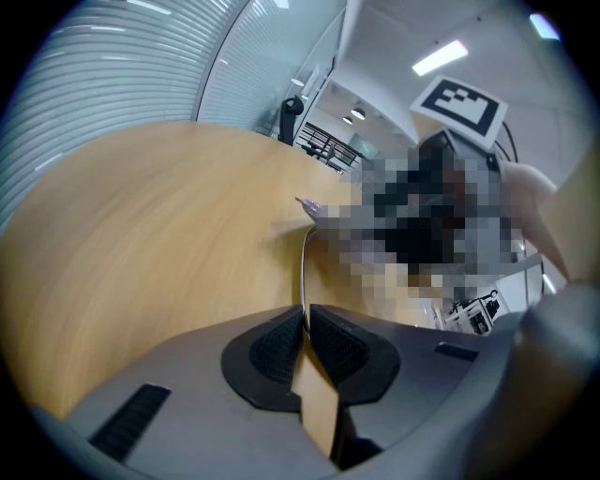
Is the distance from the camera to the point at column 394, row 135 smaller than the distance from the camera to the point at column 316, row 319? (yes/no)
No

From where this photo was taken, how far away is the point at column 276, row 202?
21.5 centimetres

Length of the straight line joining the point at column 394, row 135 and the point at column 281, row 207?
490.1 centimetres

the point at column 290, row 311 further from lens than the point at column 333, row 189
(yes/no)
No

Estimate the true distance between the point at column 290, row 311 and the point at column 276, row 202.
16.4 centimetres

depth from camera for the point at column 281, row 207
21.2 centimetres

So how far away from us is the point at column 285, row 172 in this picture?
32.9 centimetres

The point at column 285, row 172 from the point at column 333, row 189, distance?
15.3 centimetres

